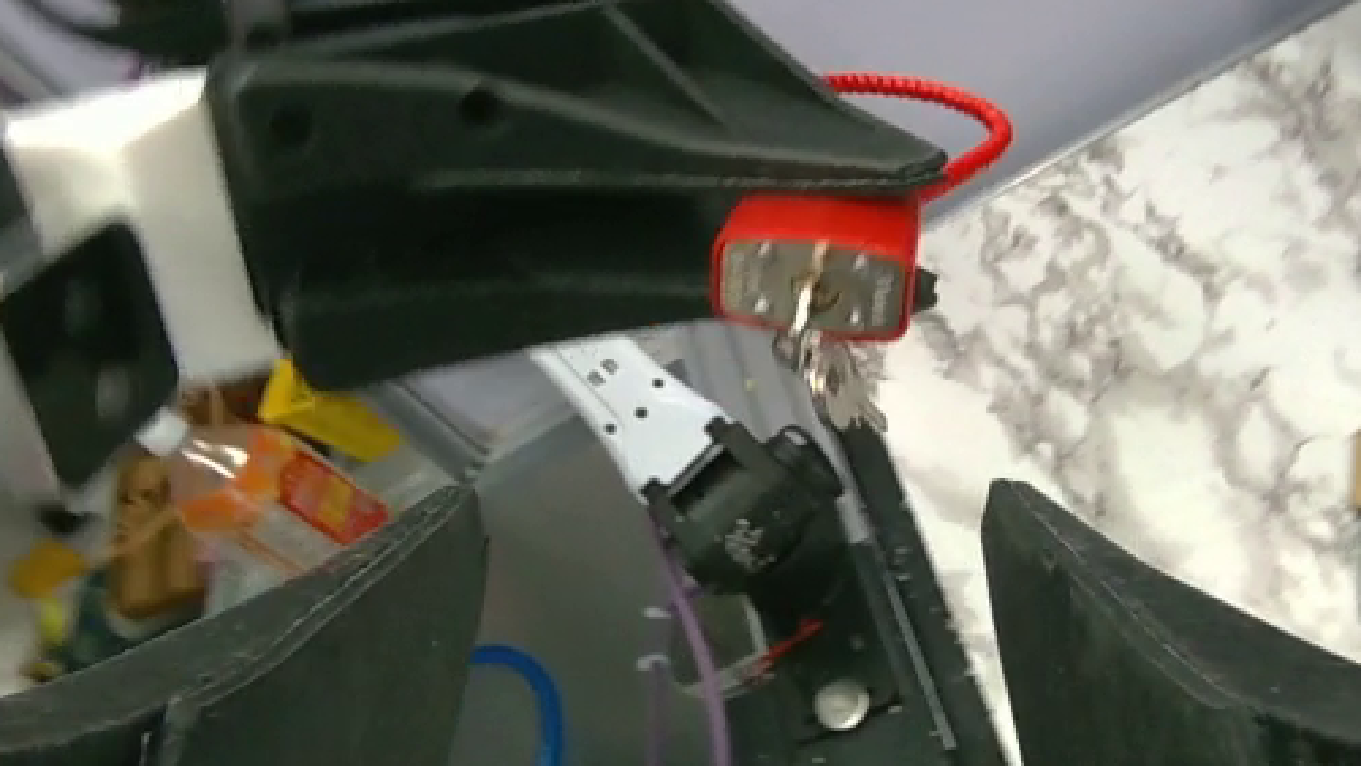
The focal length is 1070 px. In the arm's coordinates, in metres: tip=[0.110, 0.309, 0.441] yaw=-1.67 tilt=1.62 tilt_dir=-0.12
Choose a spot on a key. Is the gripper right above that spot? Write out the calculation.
Key: at (832, 256)
Spot straight below the gripper: below the picture
Offset right in the picture ~ 0.018 m
Offset up in the picture ~ 0.043 m
Picture right, in the arm's axes = (cos(yaw), sin(yaw)) = (cos(-1.67), sin(-1.67)) = (-0.099, -0.995)
Picture up, in the arm's axes = (-sin(yaw), cos(yaw)) = (0.995, -0.099)
Move = offset right * picture right + offset up * picture up = 0.018 * (-0.099, -0.995) + 0.043 * (0.995, -0.099) = (0.041, -0.022) m
Target = tip + move = (0.110, 0.309) + (0.041, -0.022) = (0.151, 0.287) m
Distance to move = sqrt(0.041**2 + (-0.022)**2) = 0.047 m
Lined up (within 0.02 m)? 0.047 >= 0.02, so no
